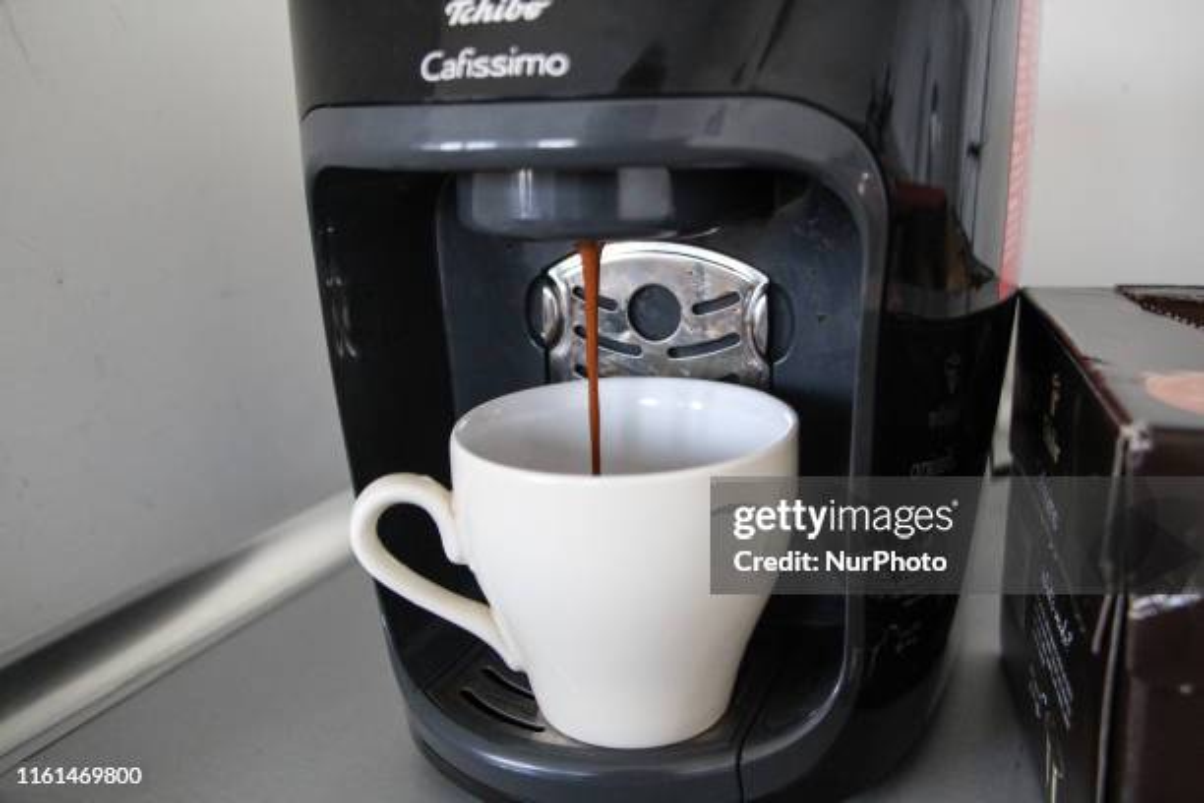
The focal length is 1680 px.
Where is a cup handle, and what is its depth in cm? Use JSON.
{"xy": [408, 575], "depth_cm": 43.1}
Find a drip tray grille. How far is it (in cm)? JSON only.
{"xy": [526, 725], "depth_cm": 43.7}
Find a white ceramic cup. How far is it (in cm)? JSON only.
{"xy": [597, 548], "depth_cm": 38.6}
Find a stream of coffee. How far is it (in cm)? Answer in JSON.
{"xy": [593, 341], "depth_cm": 43.2}
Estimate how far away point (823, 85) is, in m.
0.360
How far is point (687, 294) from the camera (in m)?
0.448
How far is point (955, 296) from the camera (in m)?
0.395
